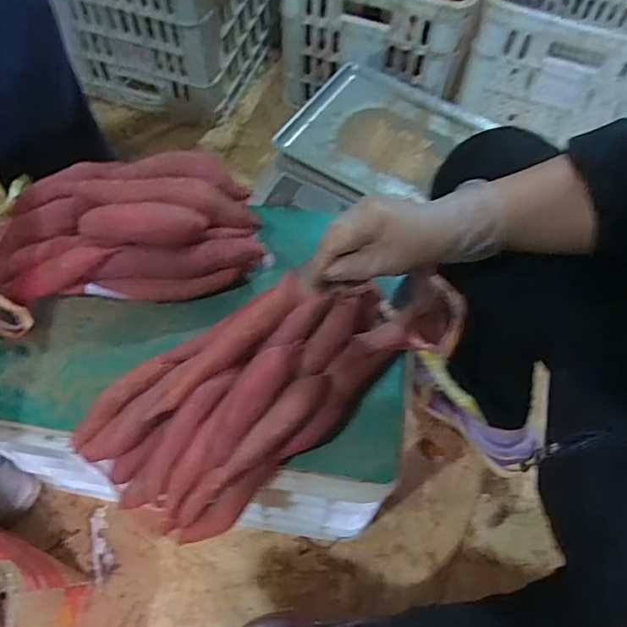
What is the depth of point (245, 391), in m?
0.441
